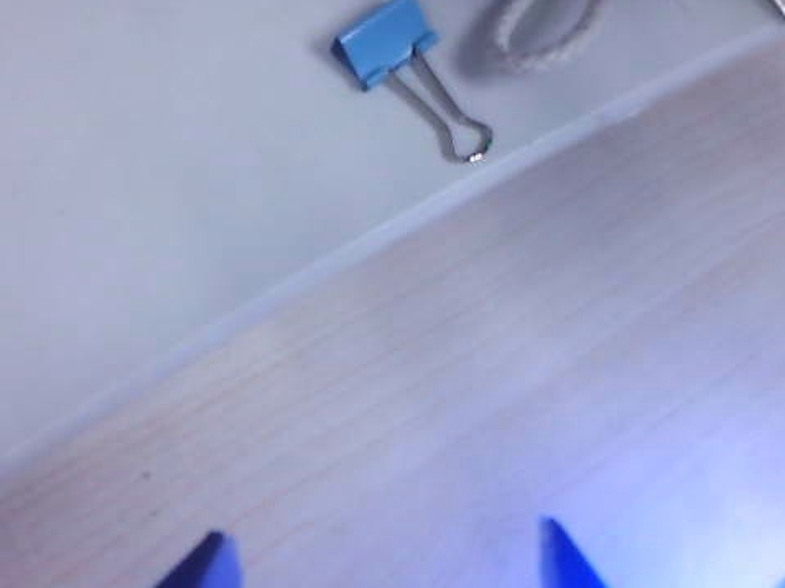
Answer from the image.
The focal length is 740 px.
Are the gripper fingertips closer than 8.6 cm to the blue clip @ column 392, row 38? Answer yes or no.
No
